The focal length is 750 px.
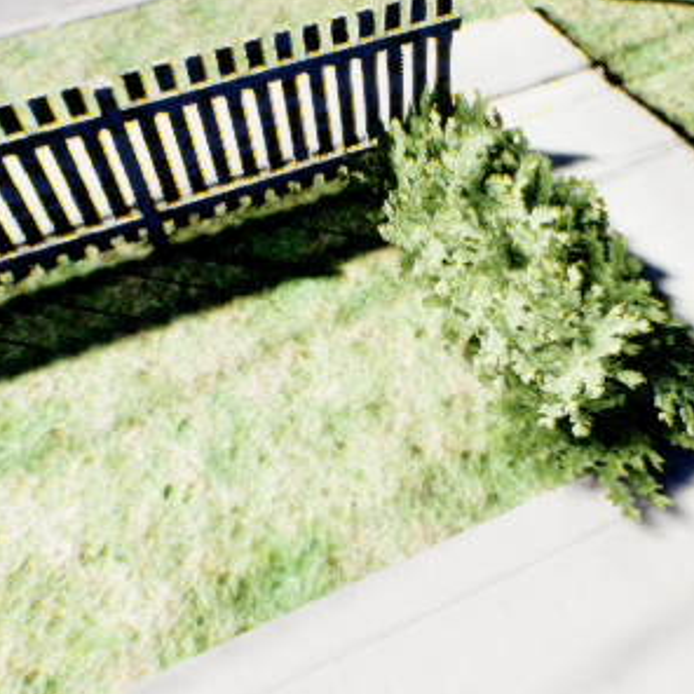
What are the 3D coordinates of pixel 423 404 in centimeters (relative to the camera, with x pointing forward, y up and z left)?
(454, -36, -48)

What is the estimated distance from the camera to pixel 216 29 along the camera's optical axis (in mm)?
7431

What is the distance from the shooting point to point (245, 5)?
7.69m

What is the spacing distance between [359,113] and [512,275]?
2.54 meters

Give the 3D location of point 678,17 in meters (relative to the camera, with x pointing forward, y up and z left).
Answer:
(6.96, 3.08, -3.14)

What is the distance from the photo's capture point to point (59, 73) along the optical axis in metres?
7.12

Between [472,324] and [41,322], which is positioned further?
[41,322]

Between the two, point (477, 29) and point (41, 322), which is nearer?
point (41, 322)

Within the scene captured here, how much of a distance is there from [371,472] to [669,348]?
6.04 feet

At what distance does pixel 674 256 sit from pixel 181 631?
389cm

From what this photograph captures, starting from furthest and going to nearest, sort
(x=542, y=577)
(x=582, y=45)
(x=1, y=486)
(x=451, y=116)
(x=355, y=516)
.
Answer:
1. (x=582, y=45)
2. (x=451, y=116)
3. (x=1, y=486)
4. (x=355, y=516)
5. (x=542, y=577)

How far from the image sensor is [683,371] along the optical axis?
157 inches

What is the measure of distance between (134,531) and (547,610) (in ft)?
7.38

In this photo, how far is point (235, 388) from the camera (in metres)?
4.76

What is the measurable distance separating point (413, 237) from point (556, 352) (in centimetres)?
134

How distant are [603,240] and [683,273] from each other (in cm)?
68

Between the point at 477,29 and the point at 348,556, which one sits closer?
the point at 348,556

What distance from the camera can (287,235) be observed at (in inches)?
221

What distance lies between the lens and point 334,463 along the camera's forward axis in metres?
4.33

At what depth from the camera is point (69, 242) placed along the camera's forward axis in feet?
17.5

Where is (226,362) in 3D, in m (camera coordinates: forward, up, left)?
(4.90, -0.11, 0.76)

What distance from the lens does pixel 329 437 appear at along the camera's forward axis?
4452mm

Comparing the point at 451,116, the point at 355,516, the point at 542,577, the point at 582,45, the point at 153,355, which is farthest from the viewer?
the point at 582,45
